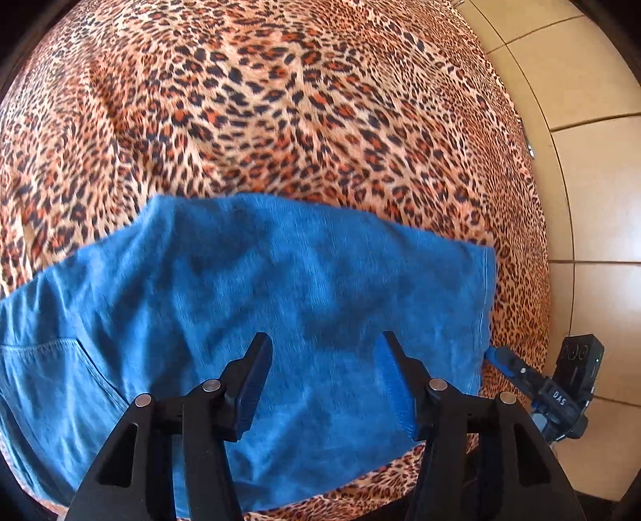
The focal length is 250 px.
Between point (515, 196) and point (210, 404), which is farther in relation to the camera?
point (515, 196)

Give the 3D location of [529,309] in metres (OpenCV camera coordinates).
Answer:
(0.323, 0.058, 0.283)

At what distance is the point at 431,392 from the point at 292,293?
11.1cm

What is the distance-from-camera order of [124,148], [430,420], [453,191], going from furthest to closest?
1. [453,191]
2. [124,148]
3. [430,420]

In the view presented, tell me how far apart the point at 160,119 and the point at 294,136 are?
0.11m

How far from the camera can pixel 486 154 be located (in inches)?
9.43

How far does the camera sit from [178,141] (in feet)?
0.46

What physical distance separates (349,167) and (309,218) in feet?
0.19

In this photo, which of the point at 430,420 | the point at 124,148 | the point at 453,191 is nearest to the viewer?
the point at 430,420

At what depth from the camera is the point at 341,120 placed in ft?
0.58

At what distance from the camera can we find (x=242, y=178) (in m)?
0.16

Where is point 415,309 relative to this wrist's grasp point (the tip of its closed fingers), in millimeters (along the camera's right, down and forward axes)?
(77, -5, 61)

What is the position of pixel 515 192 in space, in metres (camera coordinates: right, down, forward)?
(0.279, -0.116, 0.265)

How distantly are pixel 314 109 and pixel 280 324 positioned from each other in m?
0.17

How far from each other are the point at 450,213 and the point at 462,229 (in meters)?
0.02

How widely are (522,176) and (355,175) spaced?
31.6cm

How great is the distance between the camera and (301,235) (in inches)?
6.41

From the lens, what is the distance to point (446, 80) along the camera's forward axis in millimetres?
217

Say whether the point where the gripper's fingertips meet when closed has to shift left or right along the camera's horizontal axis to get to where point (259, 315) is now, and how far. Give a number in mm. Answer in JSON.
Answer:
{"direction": "left", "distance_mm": 41}

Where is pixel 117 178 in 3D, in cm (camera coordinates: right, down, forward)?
(-15.3, -7.0, 13.0)

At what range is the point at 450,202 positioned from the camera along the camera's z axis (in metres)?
0.21

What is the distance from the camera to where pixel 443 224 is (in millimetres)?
214

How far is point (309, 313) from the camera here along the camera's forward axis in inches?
6.58

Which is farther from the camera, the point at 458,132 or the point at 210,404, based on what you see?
the point at 458,132

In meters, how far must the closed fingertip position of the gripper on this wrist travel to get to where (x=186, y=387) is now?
0.11

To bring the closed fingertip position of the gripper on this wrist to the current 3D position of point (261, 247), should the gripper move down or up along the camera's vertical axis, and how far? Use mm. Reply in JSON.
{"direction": "up", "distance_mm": 51}

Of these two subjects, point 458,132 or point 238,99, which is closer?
point 238,99
